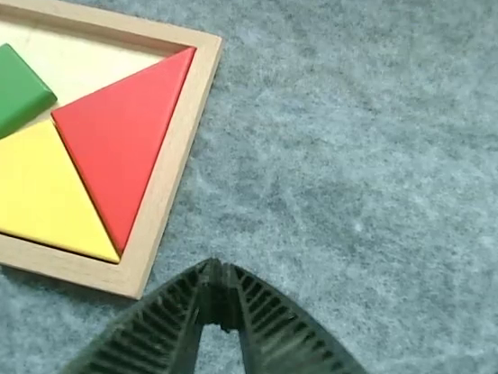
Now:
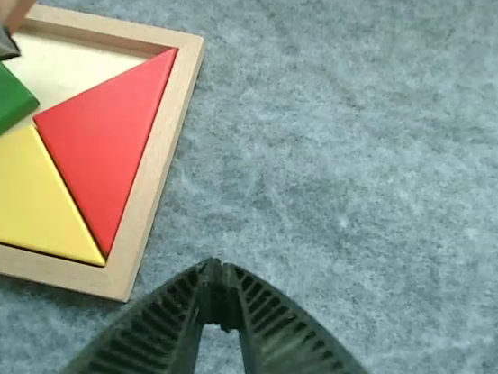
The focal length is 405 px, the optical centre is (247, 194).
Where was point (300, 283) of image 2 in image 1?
[313, 286]
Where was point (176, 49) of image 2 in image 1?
[194, 48]
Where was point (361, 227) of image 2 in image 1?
[376, 232]
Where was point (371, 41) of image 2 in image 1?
[389, 45]
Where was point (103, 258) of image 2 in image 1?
[117, 255]
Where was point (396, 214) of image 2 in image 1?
[411, 219]
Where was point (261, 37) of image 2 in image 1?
[279, 38]
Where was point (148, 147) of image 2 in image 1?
[164, 145]
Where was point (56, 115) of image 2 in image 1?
[74, 111]
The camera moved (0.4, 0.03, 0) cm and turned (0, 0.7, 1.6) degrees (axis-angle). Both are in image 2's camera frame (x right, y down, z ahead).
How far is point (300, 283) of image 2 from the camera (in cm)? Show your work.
Match in image 1: (313, 286)
Lens distortion: small
Corrected for the turn = (313, 286) rotated by (0, -0.7, -1.6) degrees = (310, 284)
Shift in x = 310 - 300 = 10 px
Pixels from centre = 310 - 247 = 63 px
Depth = (focal length * move right - pixels from centre * move ahead) / shift = (405 * 0.4 - 63 * 0) / 10 = (162 - 0) / 10 = 162 / 10 = 16.2 cm
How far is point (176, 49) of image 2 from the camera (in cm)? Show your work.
Match in image 1: (194, 48)
Lens distortion: small
Corrected for the turn = (194, 48) rotated by (0, -0.7, -1.6) degrees = (185, 49)
Shift in x = 185 - 176 = 9 px, too small to triangulate
Depth: about 18.2 cm
